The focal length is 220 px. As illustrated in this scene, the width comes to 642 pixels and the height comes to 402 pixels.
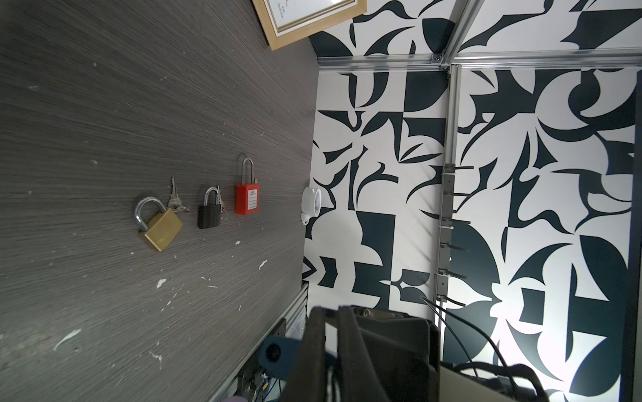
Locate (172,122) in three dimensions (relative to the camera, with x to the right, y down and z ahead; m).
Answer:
(-0.170, -0.071, 0.243)

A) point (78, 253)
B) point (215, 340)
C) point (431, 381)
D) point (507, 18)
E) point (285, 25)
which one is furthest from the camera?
point (507, 18)

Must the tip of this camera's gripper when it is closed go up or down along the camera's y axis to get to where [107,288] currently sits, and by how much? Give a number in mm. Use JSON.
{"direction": "down", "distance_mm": 28}

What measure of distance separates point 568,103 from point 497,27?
31.8 cm

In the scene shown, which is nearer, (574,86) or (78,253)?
(78,253)

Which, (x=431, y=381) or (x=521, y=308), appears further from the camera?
(x=521, y=308)

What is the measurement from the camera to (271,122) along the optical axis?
460mm

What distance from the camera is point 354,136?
0.792 meters

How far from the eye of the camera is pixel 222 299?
35.1cm

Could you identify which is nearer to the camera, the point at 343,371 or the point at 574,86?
the point at 343,371

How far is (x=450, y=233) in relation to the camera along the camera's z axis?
694 millimetres

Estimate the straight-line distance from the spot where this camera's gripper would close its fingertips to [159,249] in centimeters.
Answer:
22.1

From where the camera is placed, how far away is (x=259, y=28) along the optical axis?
1.275 ft

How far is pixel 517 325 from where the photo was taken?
67.1 cm

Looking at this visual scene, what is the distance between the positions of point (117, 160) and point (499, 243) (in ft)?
2.881

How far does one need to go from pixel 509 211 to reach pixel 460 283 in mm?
252

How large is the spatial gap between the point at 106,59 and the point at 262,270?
38.8 centimetres

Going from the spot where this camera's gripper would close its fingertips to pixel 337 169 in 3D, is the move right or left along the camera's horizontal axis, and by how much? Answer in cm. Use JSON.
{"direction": "right", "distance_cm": 3.1}

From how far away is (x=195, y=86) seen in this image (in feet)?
0.882

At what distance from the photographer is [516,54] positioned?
26.31 inches

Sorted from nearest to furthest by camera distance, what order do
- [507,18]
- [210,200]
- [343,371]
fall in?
1. [343,371]
2. [210,200]
3. [507,18]

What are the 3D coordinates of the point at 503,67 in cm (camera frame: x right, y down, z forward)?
(54.4, -36.2, 69.9)

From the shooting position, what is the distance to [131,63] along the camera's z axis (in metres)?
0.200

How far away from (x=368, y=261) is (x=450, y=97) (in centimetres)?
56.6

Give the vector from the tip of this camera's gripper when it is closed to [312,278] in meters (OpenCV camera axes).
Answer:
(-0.059, 0.240, 0.716)

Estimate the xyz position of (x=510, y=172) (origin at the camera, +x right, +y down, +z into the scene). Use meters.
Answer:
(0.556, -0.055, 0.687)

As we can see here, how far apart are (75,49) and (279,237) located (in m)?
0.430
